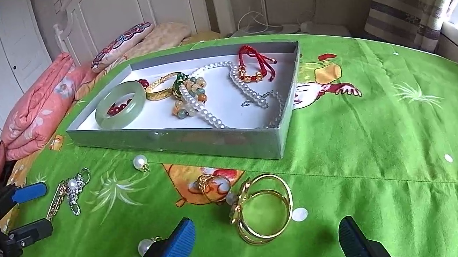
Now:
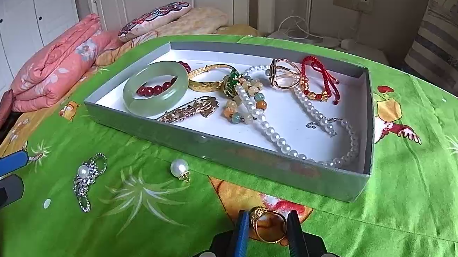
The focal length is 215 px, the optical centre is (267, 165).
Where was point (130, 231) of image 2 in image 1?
[109, 219]
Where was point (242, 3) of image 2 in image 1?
[200, 11]
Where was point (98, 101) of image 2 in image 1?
[77, 128]
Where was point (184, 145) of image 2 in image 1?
[144, 144]
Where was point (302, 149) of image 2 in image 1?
[234, 124]
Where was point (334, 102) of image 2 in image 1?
[269, 79]
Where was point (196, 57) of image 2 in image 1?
[153, 72]
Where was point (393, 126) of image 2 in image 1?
[331, 86]
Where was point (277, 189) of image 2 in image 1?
[214, 161]
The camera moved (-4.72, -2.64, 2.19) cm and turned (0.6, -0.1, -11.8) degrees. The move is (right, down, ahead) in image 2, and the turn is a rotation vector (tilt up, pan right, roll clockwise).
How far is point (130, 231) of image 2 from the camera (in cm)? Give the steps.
Match in image 1: (109, 219)
Lens distortion: too large to triangulate
Estimated depth ≈ 11.9 cm
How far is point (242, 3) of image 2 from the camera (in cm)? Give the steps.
Match in image 1: (200, 11)
Lens distortion: too large to triangulate
Estimated depth ≈ 80.7 cm
